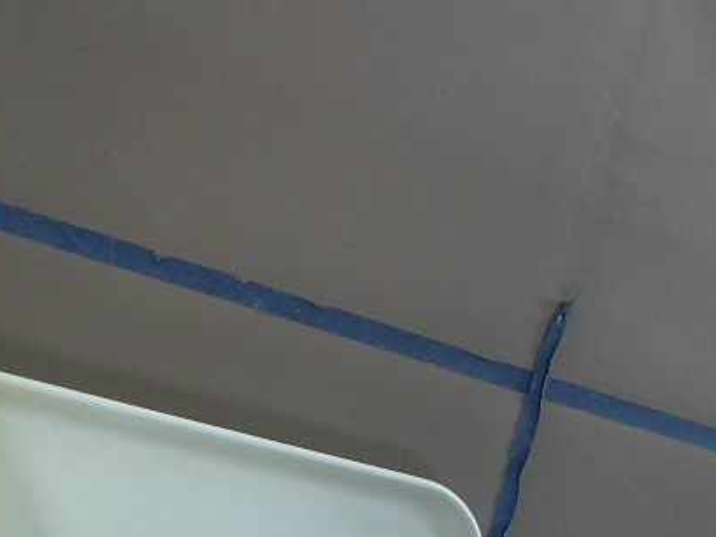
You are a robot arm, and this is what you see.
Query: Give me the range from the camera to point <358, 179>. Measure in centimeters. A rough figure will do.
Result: 33 cm
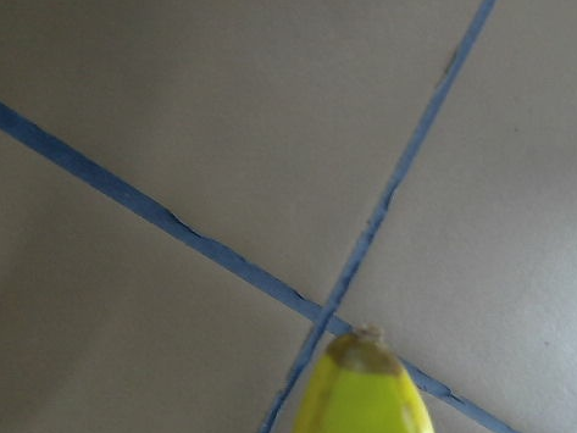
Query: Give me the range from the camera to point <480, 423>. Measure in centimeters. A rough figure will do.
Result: 42 cm
